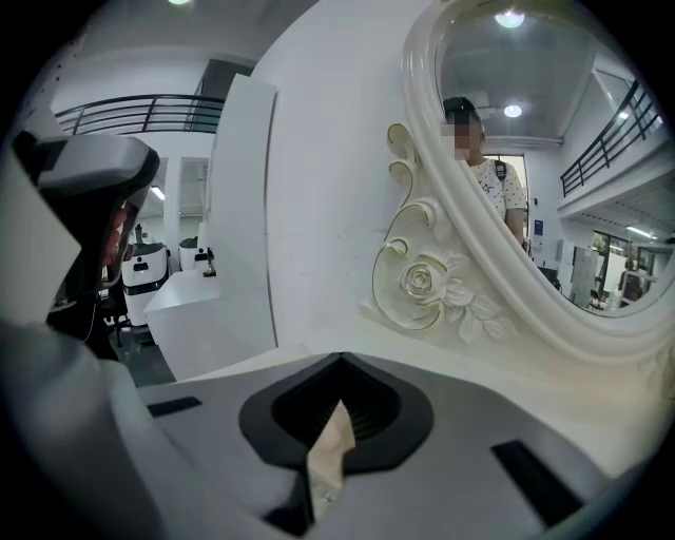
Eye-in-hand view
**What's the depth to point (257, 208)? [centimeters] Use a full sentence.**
In camera coordinates, point (257, 208) has a depth of 68 centimeters.

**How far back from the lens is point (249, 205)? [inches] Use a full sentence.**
Seen from the camera, point (249, 205) lies at a depth of 25 inches.

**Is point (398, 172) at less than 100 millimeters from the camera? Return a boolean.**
false

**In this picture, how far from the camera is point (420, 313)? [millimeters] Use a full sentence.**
Measured from the camera, point (420, 313) is 209 millimeters away.

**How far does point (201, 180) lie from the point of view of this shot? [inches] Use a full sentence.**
In this image, the depth of point (201, 180) is roughly 92 inches.

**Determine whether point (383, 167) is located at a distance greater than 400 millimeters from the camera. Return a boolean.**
false

